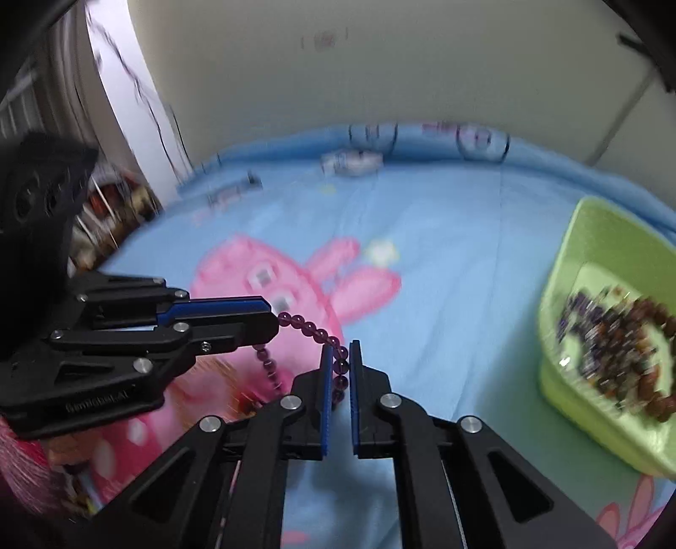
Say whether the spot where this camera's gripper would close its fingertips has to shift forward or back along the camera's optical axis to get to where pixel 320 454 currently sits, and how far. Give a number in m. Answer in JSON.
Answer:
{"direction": "back", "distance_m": 0.065}

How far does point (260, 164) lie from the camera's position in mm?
466

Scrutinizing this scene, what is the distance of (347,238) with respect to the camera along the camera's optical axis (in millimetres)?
234

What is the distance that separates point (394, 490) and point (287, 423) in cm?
7.3

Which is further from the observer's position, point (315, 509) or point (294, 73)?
point (294, 73)

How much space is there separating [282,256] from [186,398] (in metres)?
0.152

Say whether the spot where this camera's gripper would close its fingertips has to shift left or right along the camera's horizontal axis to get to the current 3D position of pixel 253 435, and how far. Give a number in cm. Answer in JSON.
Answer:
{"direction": "left", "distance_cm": 2.5}

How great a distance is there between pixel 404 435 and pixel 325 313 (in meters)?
0.124

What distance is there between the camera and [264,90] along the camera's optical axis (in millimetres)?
358

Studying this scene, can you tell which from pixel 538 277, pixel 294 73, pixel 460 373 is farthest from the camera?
pixel 294 73

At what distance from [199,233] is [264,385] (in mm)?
281

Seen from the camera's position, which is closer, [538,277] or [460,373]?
[460,373]

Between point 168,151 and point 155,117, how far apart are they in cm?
12.3

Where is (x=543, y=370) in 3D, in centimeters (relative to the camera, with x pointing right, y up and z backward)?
(10.1, -4.0, -9.5)

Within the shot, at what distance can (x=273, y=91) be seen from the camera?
35.5 centimetres

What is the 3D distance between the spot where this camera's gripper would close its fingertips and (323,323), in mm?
49

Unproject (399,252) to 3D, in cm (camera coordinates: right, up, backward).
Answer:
(4.7, 2.9, -20.4)

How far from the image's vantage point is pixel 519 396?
106 mm

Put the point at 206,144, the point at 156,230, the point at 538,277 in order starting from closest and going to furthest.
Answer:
1. the point at 538,277
2. the point at 156,230
3. the point at 206,144

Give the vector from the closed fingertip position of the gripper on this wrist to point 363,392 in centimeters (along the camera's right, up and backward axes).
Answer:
(0.7, 0.1, 4.6)

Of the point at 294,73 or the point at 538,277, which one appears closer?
the point at 538,277

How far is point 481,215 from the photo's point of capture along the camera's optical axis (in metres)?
0.214

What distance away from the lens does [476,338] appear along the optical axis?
0.453ft

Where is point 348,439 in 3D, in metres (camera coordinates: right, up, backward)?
(0.004, -0.078, -0.119)

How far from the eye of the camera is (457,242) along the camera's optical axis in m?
0.196

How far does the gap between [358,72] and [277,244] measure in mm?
281

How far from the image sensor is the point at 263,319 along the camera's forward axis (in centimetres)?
11.6
